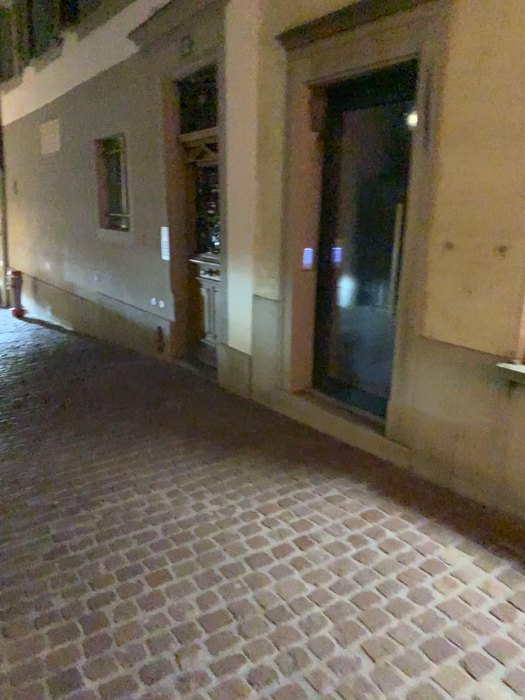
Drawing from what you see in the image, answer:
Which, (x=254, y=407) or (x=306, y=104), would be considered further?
(x=254, y=407)

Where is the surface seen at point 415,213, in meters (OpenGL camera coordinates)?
(0.78, 0.65, -2.94)

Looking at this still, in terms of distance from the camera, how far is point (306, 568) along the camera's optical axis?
7.35 ft

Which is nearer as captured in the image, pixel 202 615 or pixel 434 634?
pixel 434 634

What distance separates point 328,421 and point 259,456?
577 millimetres

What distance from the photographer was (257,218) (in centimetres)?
411

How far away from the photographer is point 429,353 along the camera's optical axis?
2.91 meters

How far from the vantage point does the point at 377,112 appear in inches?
127

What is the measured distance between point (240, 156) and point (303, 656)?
3374 mm

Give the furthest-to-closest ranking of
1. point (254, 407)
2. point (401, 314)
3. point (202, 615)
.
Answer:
point (254, 407), point (401, 314), point (202, 615)

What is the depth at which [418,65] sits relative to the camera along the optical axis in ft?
9.37

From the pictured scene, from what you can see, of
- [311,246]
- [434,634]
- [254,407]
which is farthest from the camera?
[254,407]

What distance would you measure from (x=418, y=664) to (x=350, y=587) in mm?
394

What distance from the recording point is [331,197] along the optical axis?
3.62 meters

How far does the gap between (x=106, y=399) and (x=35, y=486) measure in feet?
4.68

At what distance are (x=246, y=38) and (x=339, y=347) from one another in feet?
7.22

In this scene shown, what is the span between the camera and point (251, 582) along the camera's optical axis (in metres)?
2.17

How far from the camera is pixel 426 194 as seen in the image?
111 inches

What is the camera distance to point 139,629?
1.95m

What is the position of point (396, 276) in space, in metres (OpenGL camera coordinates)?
(0.73, 0.36, -3.14)

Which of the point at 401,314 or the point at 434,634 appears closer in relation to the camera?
the point at 434,634

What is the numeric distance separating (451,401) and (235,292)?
2169 mm

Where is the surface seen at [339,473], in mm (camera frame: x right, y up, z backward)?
(409, -689, -3059)
